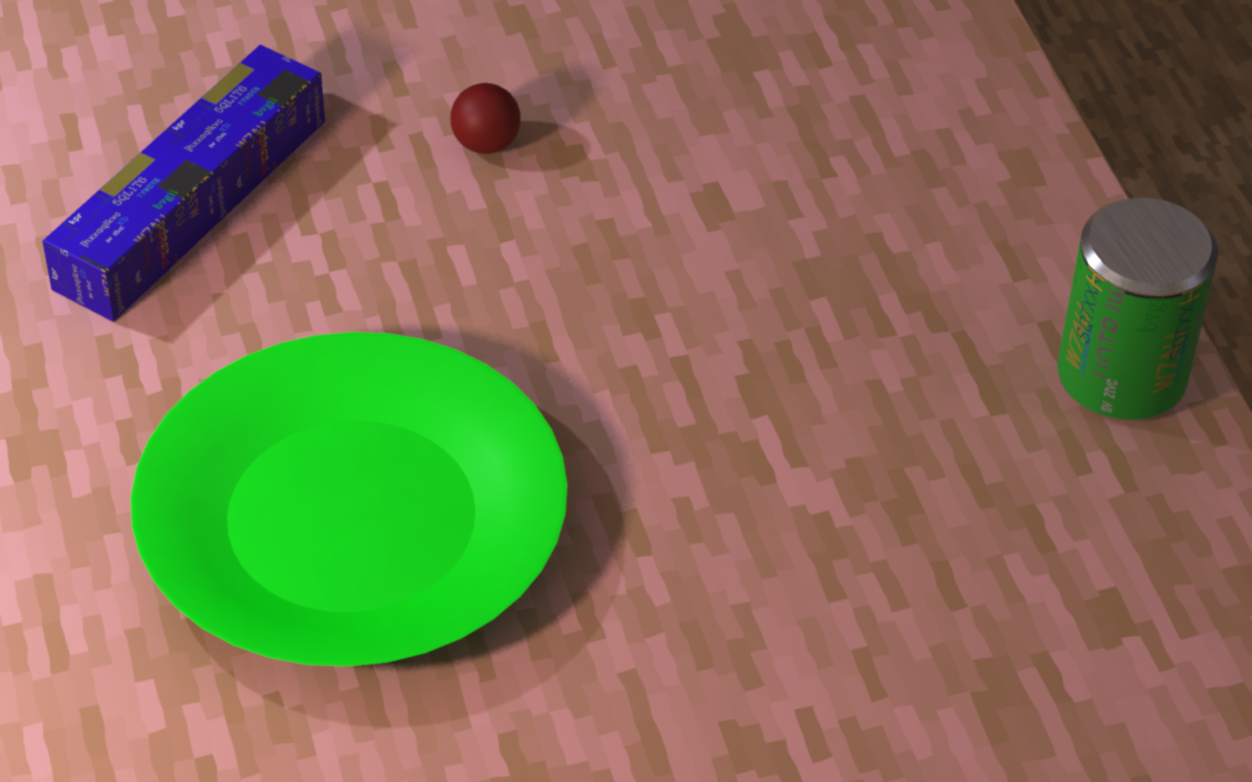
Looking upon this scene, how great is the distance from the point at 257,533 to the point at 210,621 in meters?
0.077

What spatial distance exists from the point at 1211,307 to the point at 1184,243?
135.3cm

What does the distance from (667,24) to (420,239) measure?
0.245 m

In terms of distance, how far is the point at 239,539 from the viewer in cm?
158.0

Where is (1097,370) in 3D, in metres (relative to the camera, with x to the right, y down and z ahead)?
(0.261, -0.011, 1.627)

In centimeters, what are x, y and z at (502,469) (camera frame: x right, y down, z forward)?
(-6.8, 4.3, 160.7)

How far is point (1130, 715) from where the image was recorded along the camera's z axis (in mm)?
1518

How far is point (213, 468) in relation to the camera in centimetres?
160.6

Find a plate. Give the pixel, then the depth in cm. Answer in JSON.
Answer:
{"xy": [348, 499], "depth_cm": 160.0}

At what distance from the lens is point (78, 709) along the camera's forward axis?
1.509 metres

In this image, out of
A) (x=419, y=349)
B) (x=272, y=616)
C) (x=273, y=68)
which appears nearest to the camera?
(x=272, y=616)

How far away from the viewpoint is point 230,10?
73.72 inches

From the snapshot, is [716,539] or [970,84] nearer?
[716,539]

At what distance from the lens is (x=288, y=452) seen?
162.1cm

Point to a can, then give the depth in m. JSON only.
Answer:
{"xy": [1136, 308], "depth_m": 1.581}

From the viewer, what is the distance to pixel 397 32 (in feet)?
6.105

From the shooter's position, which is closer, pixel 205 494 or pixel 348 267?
pixel 205 494

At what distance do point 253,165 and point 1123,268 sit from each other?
0.522 m

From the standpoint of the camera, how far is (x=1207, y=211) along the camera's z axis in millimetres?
3006
